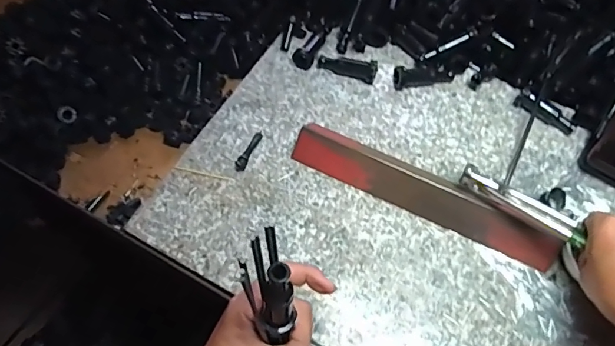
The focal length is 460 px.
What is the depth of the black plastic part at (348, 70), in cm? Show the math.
Endpoints: (320, 56), (376, 74)
True size ≈ 6.6 cm
Size in pixels = sqrt((376 - 320)^2 + (74 - 56)^2) = 59 px
Distance = focal length * true size / size in pixels = 460 * 6.6 / 59 = 51.5 cm
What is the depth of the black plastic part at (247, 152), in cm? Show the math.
Endpoints: (258, 131), (236, 171)
True size ≈ 4.6 cm
Size in pixels = sqrt((258 - 236)^2 + (171 - 131)^2) = 46 px
Distance = focal length * true size / size in pixels = 460 * 4.6 / 46 = 46.0 cm
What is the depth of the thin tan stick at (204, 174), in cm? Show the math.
Endpoints: (174, 167), (234, 181)
True size ≈ 6.2 cm
Size in pixels = sqrt((234 - 174)^2 + (181 - 167)^2) = 62 px
Distance = focal length * true size / size in pixels = 460 * 6.2 / 62 = 46.0 cm
